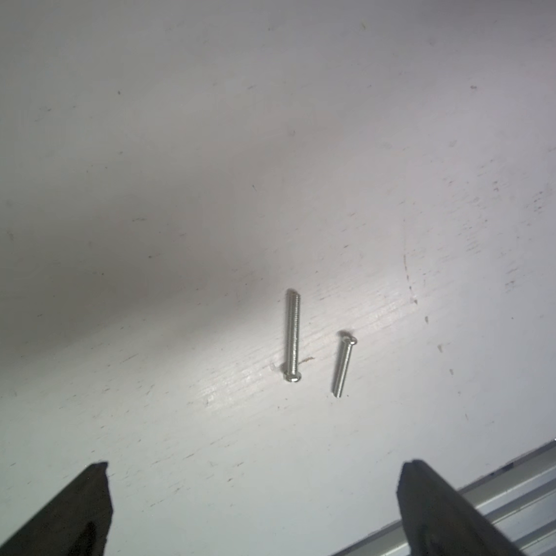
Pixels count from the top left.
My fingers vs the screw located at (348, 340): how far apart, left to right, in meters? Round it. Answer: 0.05 m right
